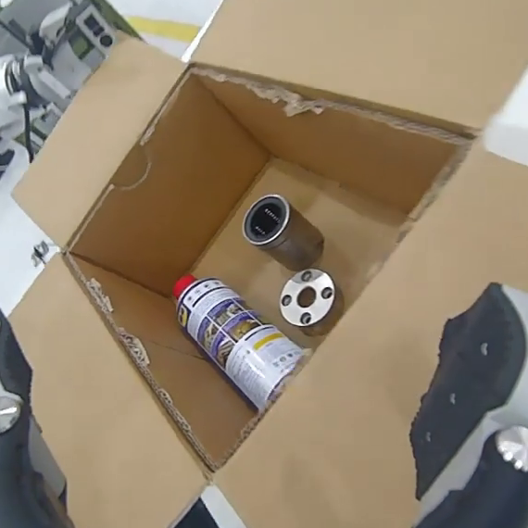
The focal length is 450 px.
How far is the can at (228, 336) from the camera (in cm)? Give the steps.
Real size ≈ 6.0 cm
Edge pixels: (209, 359), (251, 310)
Size in the image = √((251 - 209)² + (359 - 310)²) = 65 px
Distance from the camera = focal length × real size / size in the image = 450 × 6.0 / 65 = 41.5 cm
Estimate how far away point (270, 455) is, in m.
0.234
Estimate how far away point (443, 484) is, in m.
0.076
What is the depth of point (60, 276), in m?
0.438
